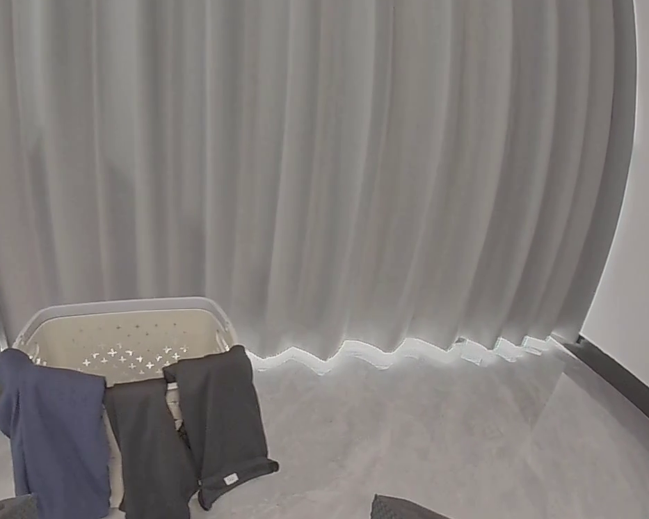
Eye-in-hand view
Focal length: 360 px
Q1. Say the depth of the surface at x=259, y=289. Answer in cm. Roughly is fine. Say it as you would aloud.
A1. one hundred seven centimetres

Q2. Is the surface at x=295, y=362 nearer the camera than the surface at x=332, y=473, or is it the reverse?
A2. the surface at x=332, y=473

Q3. How far is the surface at x=101, y=48 from where the picture was taken, in cm? Roughly is fine. Say it as you would aloud.
A3. seventy-six centimetres

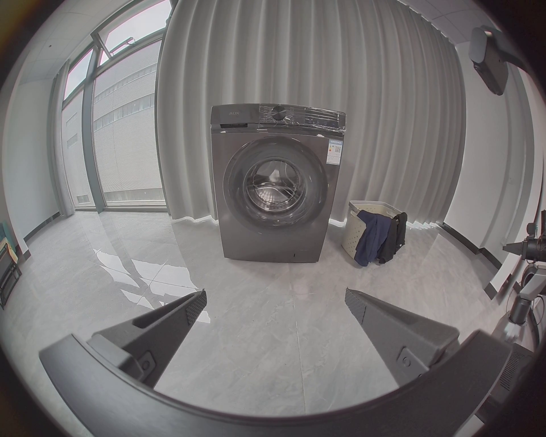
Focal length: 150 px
Q4. Say the depth of the surface at x=335, y=101. Answer in cm. Roughly is fine. Say it as you would aloud.
A4. ninety centimetres

Q5. Is the surface at x=303, y=88 nearer the camera than the surface at x=231, y=150, or is it the reverse?
A5. the surface at x=231, y=150

Q6. How far is the surface at x=302, y=86 from where the picture was taken, in cm? Roughly is fine. Say it as you would aloud.
A6. eighty-seven centimetres

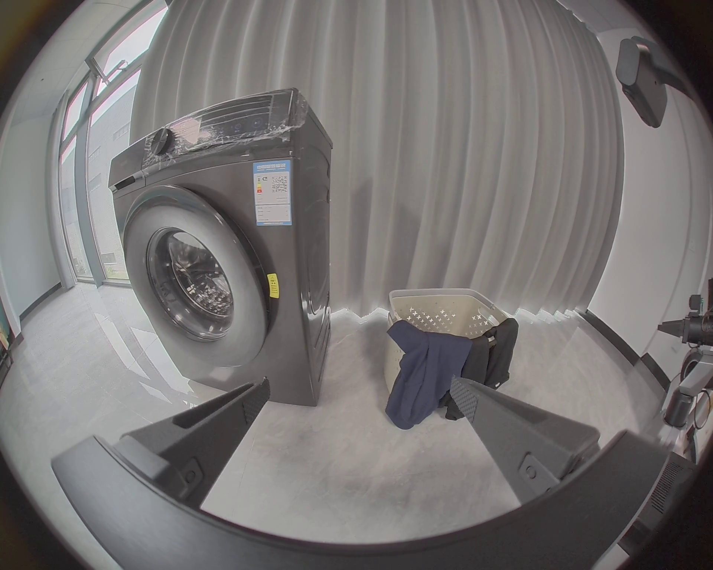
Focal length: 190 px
Q7. Say the depth of the surface at x=402, y=392. Answer in cm. Roughly is fine. Say it as you would aloud.
A7. forty-seven centimetres

Q8. Is the surface at x=244, y=225 nearer the camera than the surface at x=355, y=389, or is it the reverse?
A8. the surface at x=244, y=225

Q9. How far is the surface at x=314, y=313 from where the picture was taken, in cm? Roughly is fine. Say it as you would aloud.
A9. fifty-two centimetres

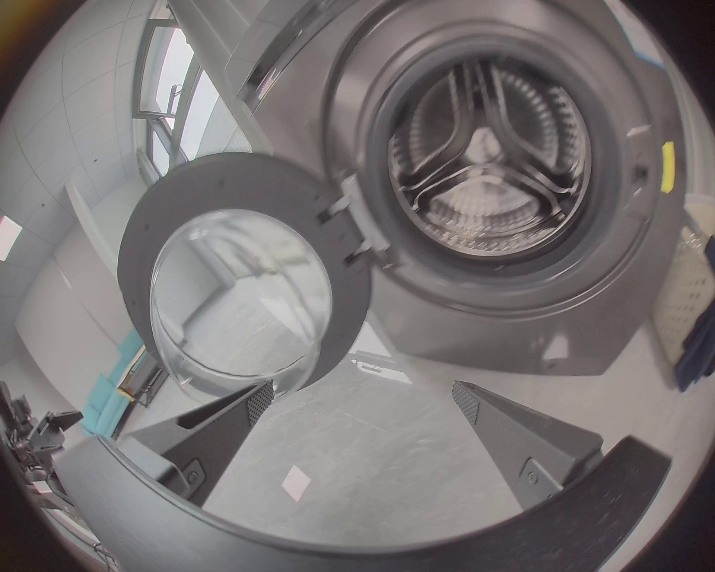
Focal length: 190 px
Q10. Say the depth of the surface at x=371, y=376. Answer in cm. Roughly is fine. Say it as you would aloud.
A10. sixty-one centimetres

Q11. Is the surface at x=479, y=128 nearer the camera than the surface at x=390, y=383, or is it the reverse?
A11. the surface at x=479, y=128

Q12. How far is the surface at x=515, y=267 from where the picture was taken, in cm? Roughly is fine. Say it as you would aloud.
A12. twenty-five centimetres

